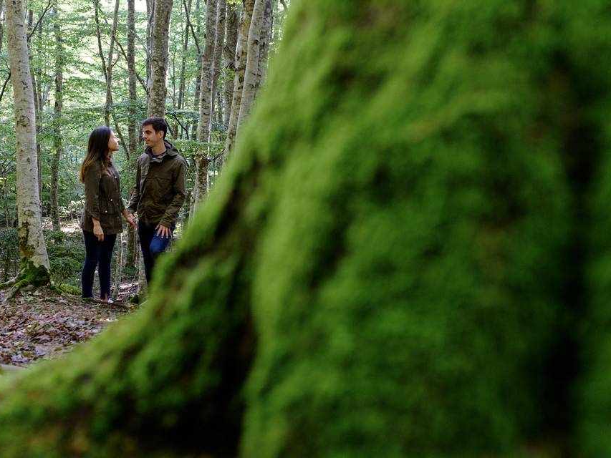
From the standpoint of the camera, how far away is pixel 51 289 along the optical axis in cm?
916

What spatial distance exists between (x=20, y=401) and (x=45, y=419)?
0.14 m

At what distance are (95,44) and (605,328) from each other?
3884cm

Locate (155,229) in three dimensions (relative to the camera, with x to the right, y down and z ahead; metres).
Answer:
(-2.32, 0.01, 8.00)

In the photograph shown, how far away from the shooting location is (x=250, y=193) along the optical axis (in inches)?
65.5

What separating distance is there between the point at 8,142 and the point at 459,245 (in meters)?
27.5

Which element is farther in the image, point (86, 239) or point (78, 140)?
point (78, 140)

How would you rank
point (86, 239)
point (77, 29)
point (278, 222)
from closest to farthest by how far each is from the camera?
point (278, 222) < point (86, 239) < point (77, 29)

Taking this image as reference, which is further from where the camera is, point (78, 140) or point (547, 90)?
point (78, 140)

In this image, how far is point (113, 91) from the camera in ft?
99.5

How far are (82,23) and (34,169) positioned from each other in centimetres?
1463

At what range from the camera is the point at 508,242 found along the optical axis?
1207 mm

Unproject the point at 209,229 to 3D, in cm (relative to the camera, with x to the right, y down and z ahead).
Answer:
(-31, 0, 169)

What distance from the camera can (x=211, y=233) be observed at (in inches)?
66.4

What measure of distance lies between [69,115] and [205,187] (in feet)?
28.6

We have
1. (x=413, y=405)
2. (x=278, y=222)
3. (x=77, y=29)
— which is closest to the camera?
(x=413, y=405)

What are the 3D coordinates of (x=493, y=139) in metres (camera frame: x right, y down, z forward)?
(0.45, -0.21, 1.26)

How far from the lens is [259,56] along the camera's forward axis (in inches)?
344

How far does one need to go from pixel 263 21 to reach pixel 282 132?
8.74 meters

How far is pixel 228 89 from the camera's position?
15597mm

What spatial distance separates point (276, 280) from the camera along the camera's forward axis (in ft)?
4.65

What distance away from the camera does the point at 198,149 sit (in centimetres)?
1041
